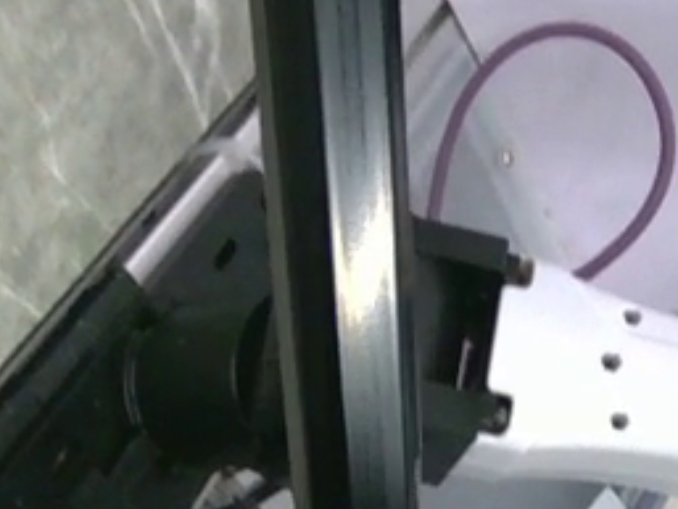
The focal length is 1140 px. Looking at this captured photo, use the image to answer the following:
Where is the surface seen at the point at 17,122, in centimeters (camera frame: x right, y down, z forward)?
(-11.0, -4.4, 41.4)

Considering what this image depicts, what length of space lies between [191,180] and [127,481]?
0.125 m

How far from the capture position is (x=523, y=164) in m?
0.665

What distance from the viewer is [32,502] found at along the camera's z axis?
386 millimetres

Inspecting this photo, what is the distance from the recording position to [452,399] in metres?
0.326

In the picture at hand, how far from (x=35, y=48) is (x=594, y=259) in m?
0.374

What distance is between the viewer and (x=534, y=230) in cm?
67.2

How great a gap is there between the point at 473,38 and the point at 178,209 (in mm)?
252

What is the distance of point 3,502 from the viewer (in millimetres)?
379

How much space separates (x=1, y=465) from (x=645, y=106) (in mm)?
400

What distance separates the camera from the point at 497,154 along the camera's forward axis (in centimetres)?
64.8

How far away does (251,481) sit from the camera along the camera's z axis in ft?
1.522

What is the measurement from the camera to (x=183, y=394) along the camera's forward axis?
0.400 m

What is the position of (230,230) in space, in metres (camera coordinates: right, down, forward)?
(-0.042, -0.008, 0.474)

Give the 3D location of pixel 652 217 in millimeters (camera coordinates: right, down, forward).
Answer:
(182, -21, 652)

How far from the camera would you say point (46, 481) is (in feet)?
1.282
